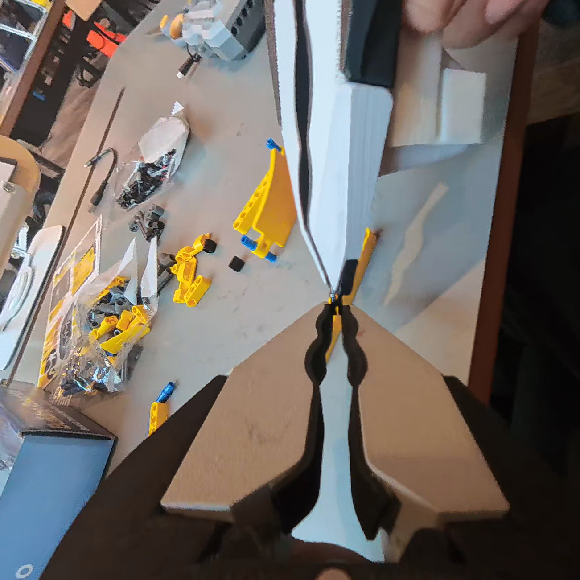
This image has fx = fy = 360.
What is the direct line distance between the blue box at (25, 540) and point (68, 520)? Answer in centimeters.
approximately 2.4 cm
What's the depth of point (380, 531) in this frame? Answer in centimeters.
approximately 12.1 cm
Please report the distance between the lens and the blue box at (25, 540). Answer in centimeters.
approximately 23.3 cm
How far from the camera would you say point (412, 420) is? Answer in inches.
approximately 3.0 in
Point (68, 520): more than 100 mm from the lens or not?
yes
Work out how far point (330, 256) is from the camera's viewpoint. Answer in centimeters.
approximately 12.8 cm
